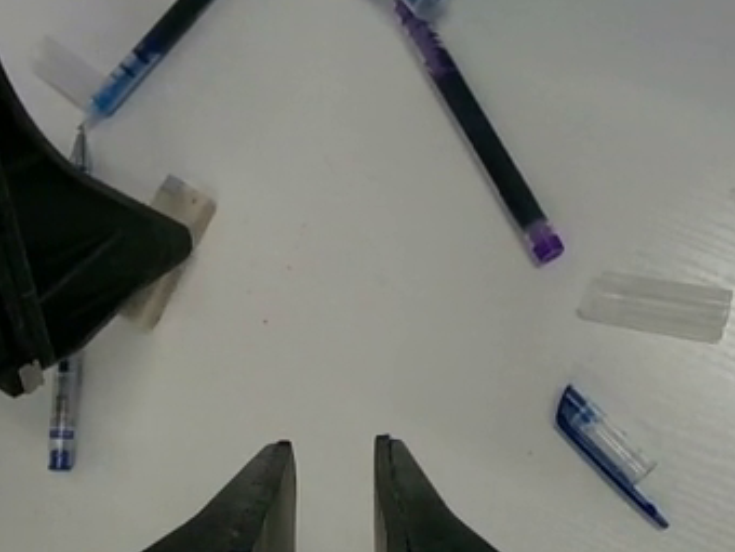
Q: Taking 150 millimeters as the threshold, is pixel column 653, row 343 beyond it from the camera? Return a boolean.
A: True
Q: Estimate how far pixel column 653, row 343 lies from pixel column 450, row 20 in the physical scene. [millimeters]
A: Around 136 millimeters
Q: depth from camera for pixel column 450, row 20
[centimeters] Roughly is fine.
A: Around 31 centimeters
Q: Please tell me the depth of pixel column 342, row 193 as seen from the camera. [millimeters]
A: Around 311 millimeters
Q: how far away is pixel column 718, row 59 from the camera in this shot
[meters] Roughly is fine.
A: Around 0.28 meters
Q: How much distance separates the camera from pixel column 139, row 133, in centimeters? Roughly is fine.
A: Around 34 centimeters
